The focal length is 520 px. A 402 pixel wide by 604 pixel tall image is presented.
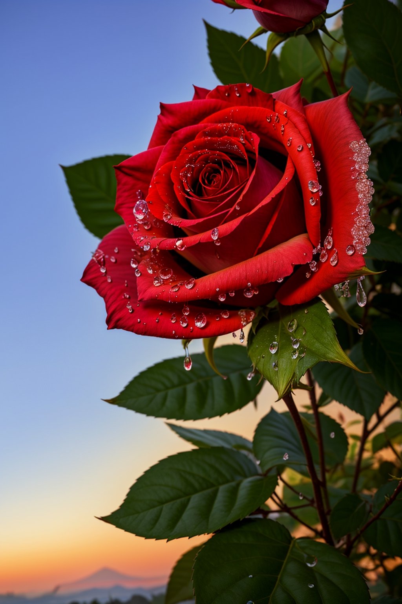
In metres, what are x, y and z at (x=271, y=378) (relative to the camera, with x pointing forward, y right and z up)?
(0.22, 0.03, -0.03)

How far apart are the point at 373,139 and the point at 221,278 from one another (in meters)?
0.31

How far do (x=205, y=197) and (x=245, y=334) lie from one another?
87mm

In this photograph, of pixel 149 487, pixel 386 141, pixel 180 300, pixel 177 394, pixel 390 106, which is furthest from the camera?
pixel 390 106

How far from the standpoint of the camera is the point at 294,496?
685 millimetres

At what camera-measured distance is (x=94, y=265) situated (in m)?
0.27

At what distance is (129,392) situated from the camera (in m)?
0.37

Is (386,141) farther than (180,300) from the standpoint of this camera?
Yes

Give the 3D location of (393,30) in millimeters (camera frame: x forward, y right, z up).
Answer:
(343, 127, 178)

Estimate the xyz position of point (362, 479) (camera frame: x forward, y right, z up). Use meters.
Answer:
(0.84, 0.26, -0.28)

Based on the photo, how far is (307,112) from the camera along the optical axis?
0.81 ft

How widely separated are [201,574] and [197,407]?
0.41 feet

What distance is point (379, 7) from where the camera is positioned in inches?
13.5

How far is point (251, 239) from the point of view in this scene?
0.73 feet

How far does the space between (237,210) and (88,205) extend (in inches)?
8.1

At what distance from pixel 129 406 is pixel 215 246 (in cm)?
18

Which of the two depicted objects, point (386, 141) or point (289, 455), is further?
point (386, 141)

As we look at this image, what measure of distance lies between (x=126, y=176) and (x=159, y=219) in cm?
4

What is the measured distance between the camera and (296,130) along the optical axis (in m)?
0.23

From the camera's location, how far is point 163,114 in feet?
0.86

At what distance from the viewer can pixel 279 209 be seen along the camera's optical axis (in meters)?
0.22

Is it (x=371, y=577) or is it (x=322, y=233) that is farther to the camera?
(x=371, y=577)

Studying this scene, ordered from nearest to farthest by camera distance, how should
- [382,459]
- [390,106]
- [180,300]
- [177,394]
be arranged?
1. [180,300]
2. [177,394]
3. [390,106]
4. [382,459]
